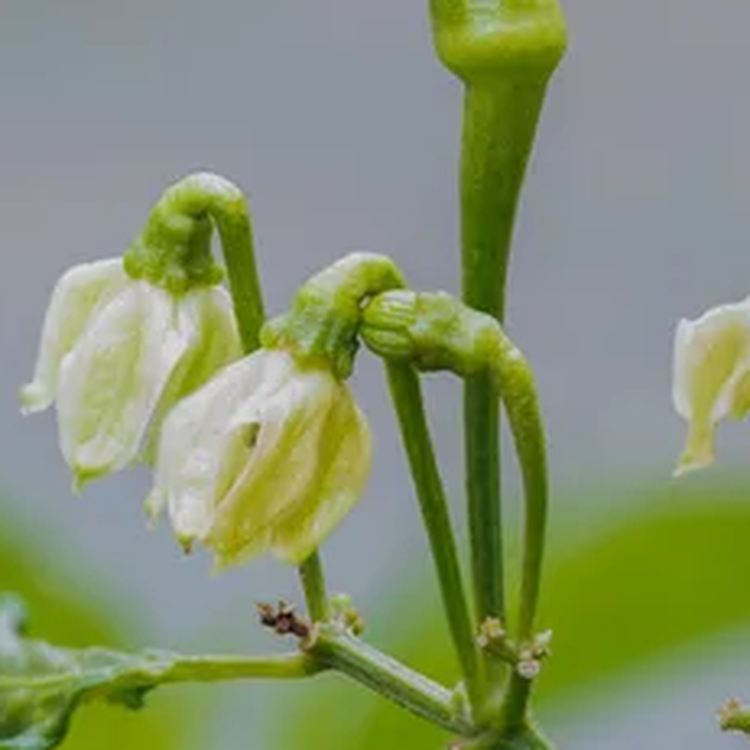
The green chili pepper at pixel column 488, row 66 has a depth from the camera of 6.4 inches.
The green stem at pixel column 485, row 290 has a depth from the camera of 6.5 inches.
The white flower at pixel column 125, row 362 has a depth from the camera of 6.8 inches.
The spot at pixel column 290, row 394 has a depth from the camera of 6.4 inches.
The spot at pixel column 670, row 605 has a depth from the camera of 8.8 inches.
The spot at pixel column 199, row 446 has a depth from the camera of 6.5 inches.
